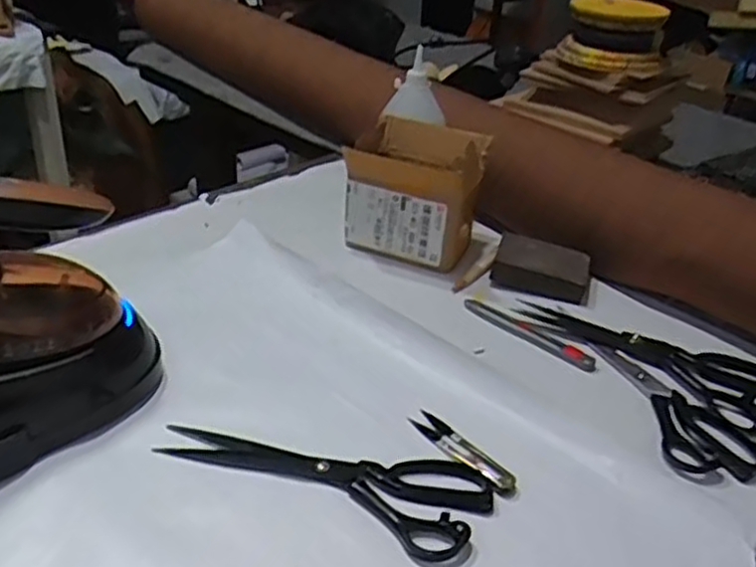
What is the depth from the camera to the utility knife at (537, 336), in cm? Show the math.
Opposite edges: (464, 300), (596, 367)
Actual size across the line of sight ≈ 14.2 cm
Size in the image = √((596 - 464)² + (367 - 300)²) = 148 px
Focal length ≈ 730 px
Depth = focal length × actual size / size in the image = 730 × 14.2 / 148 = 70.0 cm
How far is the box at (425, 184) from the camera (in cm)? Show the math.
Opposite edges: (426, 123), (398, 260)
Actual size across the line of sight ≈ 15.4 cm
Size in the image = √((426 - 398)² + (260 - 123)²) = 140 px
Depth = focal length × actual size / size in the image = 730 × 15.4 / 140 = 80.3 cm
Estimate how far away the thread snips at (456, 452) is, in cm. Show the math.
Opposite edges: (411, 418), (512, 496)
Actual size across the line of sight ≈ 9.8 cm
Size in the image = √((512 - 411)² + (496 - 418)²) = 128 px
Depth = focal length × actual size / size in the image = 730 × 9.8 / 128 = 55.9 cm
